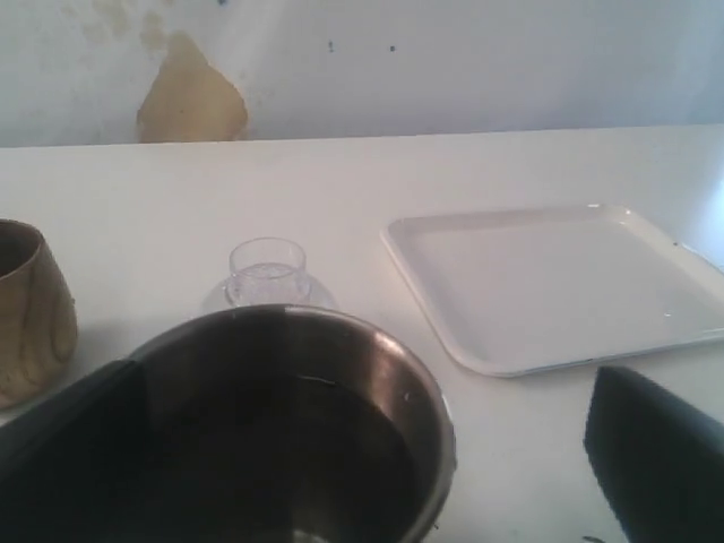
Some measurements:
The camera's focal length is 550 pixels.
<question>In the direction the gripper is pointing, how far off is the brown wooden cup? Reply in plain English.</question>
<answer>Along the gripper's pointing direction, the brown wooden cup lies ahead of the fingertips by 13.5 cm.</answer>
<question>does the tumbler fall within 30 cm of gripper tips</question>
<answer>Yes</answer>
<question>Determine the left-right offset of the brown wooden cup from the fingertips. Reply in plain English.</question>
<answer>To line the gripper up with the brown wooden cup, it needs to move 15.7 cm to the left.</answer>
